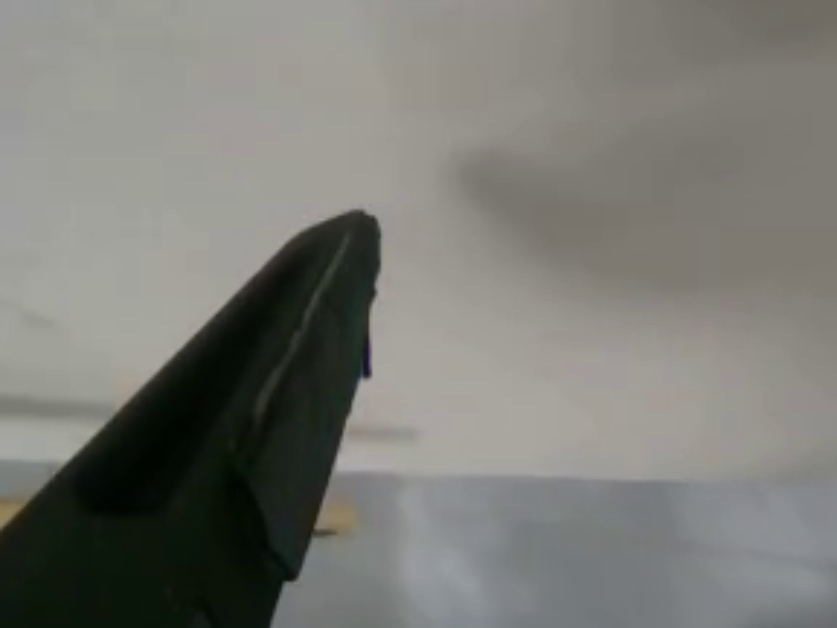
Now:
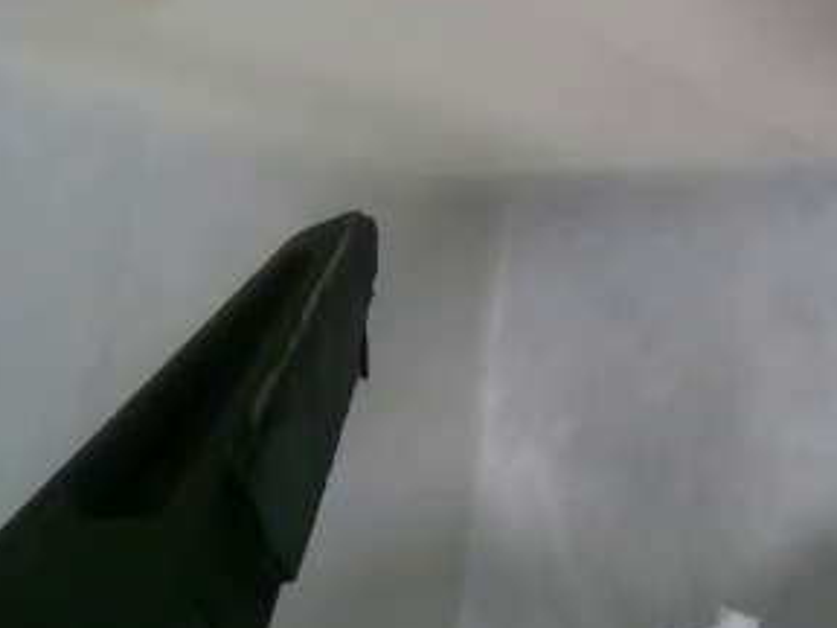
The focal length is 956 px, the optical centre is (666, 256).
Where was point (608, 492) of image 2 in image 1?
[540, 596]
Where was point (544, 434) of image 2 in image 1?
[471, 536]
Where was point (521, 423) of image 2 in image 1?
[446, 524]
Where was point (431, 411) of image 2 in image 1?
[352, 513]
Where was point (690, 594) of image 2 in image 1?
out of view
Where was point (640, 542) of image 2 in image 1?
out of view
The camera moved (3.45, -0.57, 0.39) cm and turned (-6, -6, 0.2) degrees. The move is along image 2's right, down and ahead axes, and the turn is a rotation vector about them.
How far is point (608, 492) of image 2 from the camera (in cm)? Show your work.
In image 1: (540, 596)
Lens distortion: small
Corrected for the turn = (540, 596) rotated by (6, 6, -0.2) degrees = (644, 485)
Parallax in x = 644 − 608 = 36 px
Pixels from centre = 644 − 666 = -22 px
Depth = (focal length × move right − pixels from centre × move ahead) ÷ parallax = (956 × 3.45 − (-22) × 0.39) ÷ 36 = (3298.2 − (-8.58)) ÷ 36 = 3306.78 ÷ 36 = 91.9 cm
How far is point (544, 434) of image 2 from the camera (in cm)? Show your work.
In image 1: (471, 536)
Lens distortion: small
Corrected for the turn = (471, 536) rotated by (6, 6, -0.2) degrees = (578, 427)
Parallax in x = 578 − 544 = 34 px
Pixels from centre = 578 − 666 = -88 px
Depth = (focal length × move right − pixels from centre × move ahead) ÷ parallax = (956 × 3.45 − (-88) × 0.39) ÷ 34 = (3298.2 − (-34.32)) ÷ 34 = 3332.52 ÷ 34 = 98.0 cm
